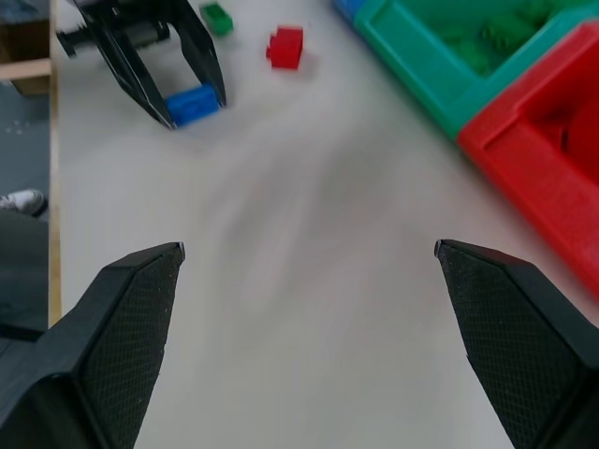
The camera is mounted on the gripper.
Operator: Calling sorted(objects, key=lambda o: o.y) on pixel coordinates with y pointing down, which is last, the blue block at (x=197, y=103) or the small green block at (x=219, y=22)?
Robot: the blue block
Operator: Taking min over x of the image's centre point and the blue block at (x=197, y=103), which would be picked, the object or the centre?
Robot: the object
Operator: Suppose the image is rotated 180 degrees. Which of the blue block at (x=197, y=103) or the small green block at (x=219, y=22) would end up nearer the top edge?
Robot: the blue block
